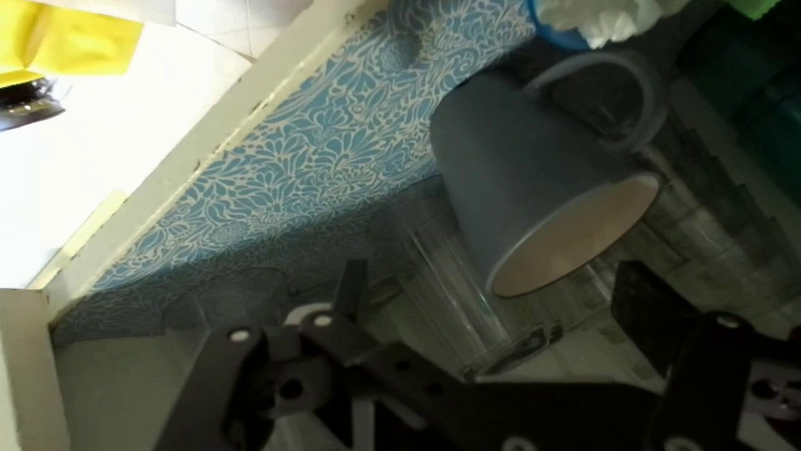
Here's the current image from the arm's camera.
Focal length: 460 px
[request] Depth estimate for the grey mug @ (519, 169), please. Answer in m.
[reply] Approximately 0.203 m.
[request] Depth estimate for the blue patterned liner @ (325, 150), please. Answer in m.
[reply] Approximately 0.241 m.
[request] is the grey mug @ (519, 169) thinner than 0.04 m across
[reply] No
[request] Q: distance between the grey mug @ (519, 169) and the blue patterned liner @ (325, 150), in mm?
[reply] Looks like 101 mm.
